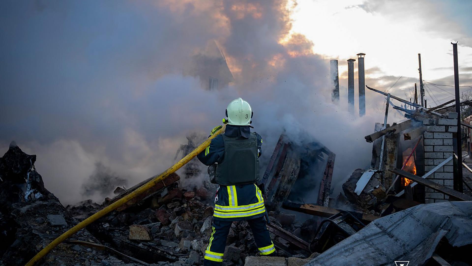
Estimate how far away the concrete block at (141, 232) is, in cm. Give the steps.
Edges: (128, 235), (151, 235)
Physical size ≈ 33.6 cm
Apparent size = 151 - 128 = 23 px
Focal length ≈ 310 px
Distance = focal length × physical size / apparent size = 310 × 33.6 / 23 = 452.9 cm
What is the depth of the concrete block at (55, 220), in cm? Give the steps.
Edges: (47, 220), (65, 220)
Physical size ≈ 24.0 cm
Apparent size = 65 - 47 = 18 px
Distance = focal length × physical size / apparent size = 310 × 24.0 / 18 = 413.3 cm
